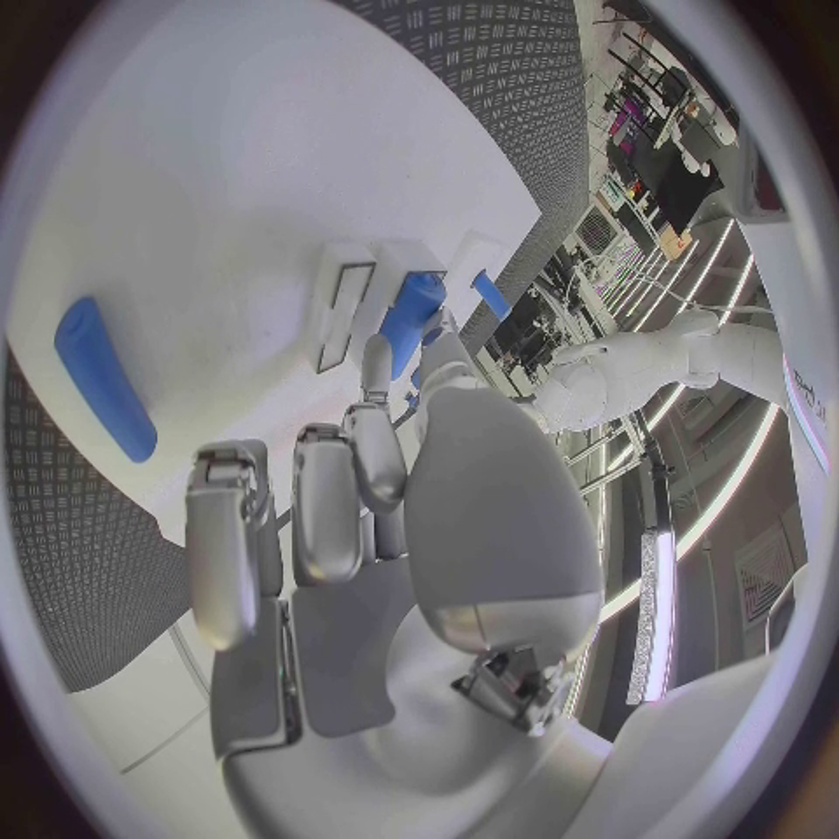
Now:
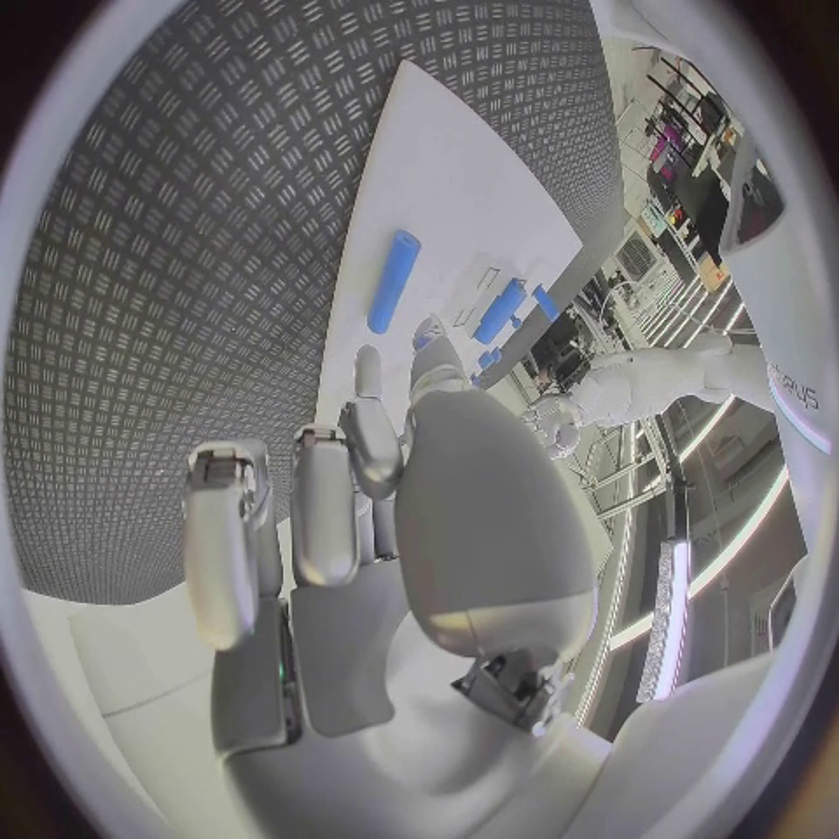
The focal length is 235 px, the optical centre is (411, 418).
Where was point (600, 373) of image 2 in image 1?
[569, 371]
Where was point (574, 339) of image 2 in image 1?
[537, 320]
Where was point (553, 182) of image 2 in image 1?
[482, 94]
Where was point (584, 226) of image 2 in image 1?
[545, 187]
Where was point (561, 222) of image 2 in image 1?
[509, 175]
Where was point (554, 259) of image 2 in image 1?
[504, 233]
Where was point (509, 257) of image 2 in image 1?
[413, 236]
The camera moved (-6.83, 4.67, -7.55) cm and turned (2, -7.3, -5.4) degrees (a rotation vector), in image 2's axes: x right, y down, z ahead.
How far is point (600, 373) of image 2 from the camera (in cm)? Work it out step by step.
In image 1: (569, 371)
Lens distortion: too large to triangulate
Estimated depth ≈ 36.9 cm
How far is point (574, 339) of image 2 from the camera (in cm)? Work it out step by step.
In image 1: (537, 320)
Lens distortion: too large to triangulate
Estimated depth ≈ 159.8 cm
